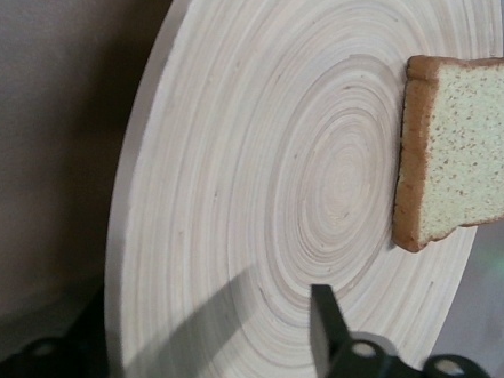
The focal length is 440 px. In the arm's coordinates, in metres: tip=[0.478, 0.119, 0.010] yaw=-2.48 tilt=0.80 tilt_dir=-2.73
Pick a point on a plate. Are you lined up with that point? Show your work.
Plate: pixel (265, 152)
Spot straight below the gripper: (218, 302)
Gap right in the image ~ 0.031 m
Gap up in the image ~ 0.049 m
Image right, in the arm's axes = (cos(yaw), sin(yaw)) = (cos(-2.48), sin(-2.48)) = (-0.789, -0.614)
Image up, in the arm's axes = (-sin(yaw), cos(yaw)) = (0.614, -0.789)
Move = gap right * image right + gap up * image up = 0.031 * (-0.789, -0.614) + 0.049 * (0.614, -0.789) = (0.006, -0.058) m
Goal = tip + move = (0.478, 0.119) + (0.006, -0.058) = (0.484, 0.061) m
Length of the move = sqrt(0.006**2 + (-0.058)**2) = 0.058 m
Lined up (within 0.02 m)? 0.058 >= 0.02, so no
